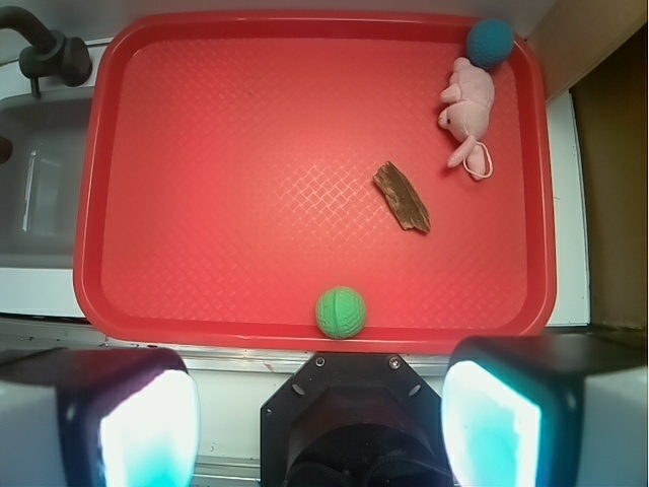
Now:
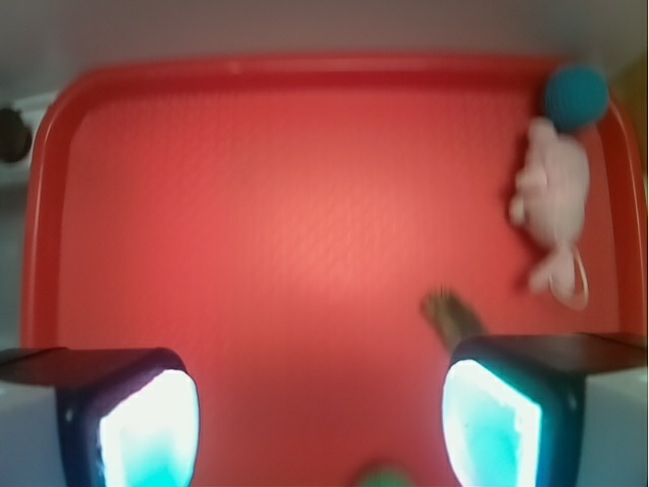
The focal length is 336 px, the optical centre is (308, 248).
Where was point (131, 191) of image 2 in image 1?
[168, 102]
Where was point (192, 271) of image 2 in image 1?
[210, 157]
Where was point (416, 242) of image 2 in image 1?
[371, 141]
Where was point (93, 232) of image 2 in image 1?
[139, 131]
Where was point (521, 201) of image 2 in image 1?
[445, 110]
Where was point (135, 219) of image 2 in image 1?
[170, 122]
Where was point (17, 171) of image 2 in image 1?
[80, 91]
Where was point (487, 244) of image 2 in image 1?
[422, 144]
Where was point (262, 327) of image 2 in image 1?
[259, 196]
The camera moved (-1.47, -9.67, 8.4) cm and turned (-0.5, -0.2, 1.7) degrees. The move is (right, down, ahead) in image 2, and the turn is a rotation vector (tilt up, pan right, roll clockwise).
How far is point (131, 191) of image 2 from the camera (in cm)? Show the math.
Match in image 1: (168, 102)
Lens distortion: small
Without the rotation = (168, 102) rotated by (0.5, 0.2, -1.7) degrees = (165, 103)
Parallax in y = 103 - 191 = -88 px
Pixels from centre = 103 - 248 = -145 px
Depth = (focal length * move down - pixels from centre * move ahead) / parallax = (336 * (-9.67) - (-145) * 8.4) / (-88) = (-3249.12 - (-1218)) / (-88) = -2031.12 / (-88) = 23.1 cm
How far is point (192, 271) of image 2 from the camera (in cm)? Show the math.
Match in image 1: (210, 157)
Lens distortion: small
Without the rotation = (210, 157) rotated by (0.5, 0.2, -1.7) degrees = (208, 157)
Parallax in y = 157 - 271 = -114 px
Pixels from centre = 157 - 248 = -91 px
Depth = (focal length * move down - pixels from centre * move ahead) / parallax = (336 * (-9.67) - (-91) * 8.4) / (-114) = (-3249.12 - (-764.4)) / (-114) = -2484.72 / (-114) = 21.8 cm
